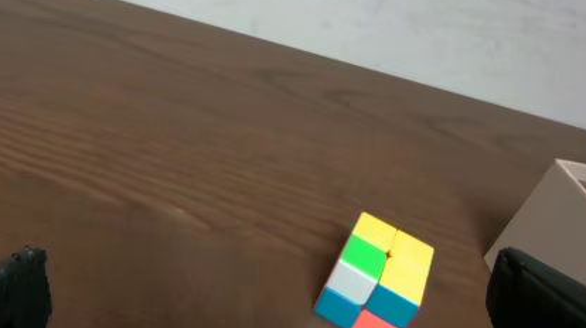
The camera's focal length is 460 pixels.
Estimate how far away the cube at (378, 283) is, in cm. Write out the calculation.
Physical size ≈ 4.9 cm
Edges: (336, 263), (420, 304)
Apparent size = √((420 − 336)² + (304 − 263)²) = 93 px
Depth = focal length × physical size / apparent size = 460 × 4.9 / 93 = 24.2 cm
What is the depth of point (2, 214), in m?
0.292
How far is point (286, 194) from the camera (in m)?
0.373
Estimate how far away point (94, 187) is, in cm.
33.0
